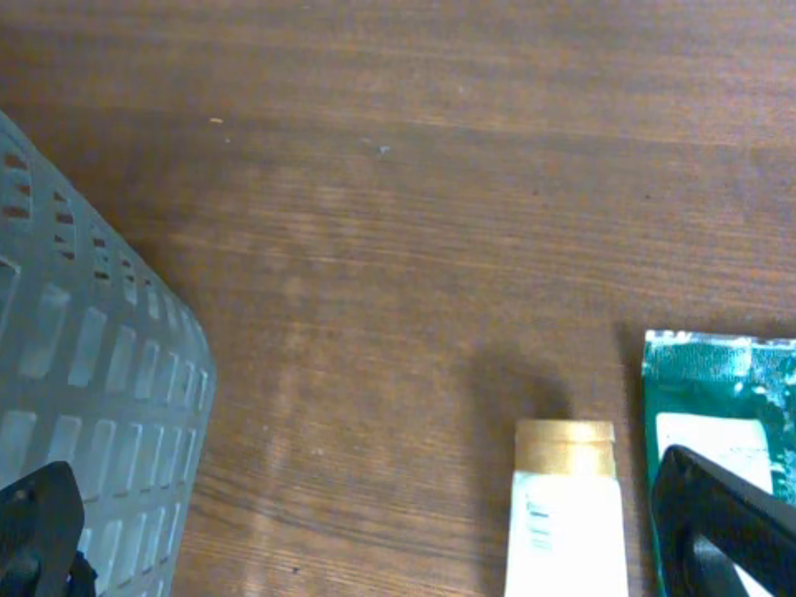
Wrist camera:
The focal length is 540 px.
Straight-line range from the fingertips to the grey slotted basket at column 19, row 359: 10.7 centimeters.
